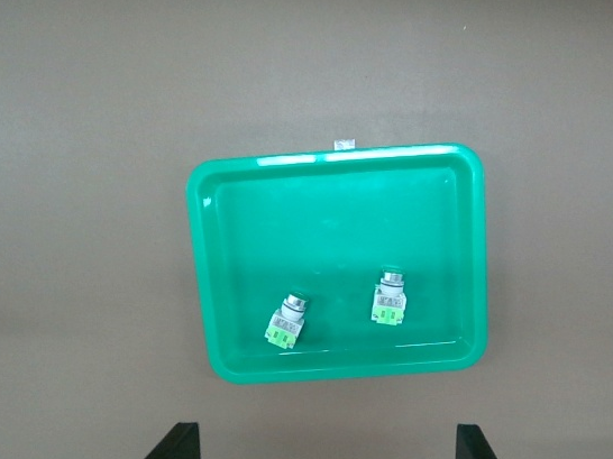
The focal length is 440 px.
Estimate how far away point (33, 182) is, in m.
0.51
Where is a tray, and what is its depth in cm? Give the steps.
Pixel: (331, 232)
Edges: (196, 270), (485, 250)
Apparent span = √((485 - 196)² + (270 - 250)²) = 290 px
Physical span ≈ 33.4 cm
Distance = focal length · physical span / apparent span = 440 · 33.4 / 290 = 50.7 cm
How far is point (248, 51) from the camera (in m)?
0.49
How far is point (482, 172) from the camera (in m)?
0.49
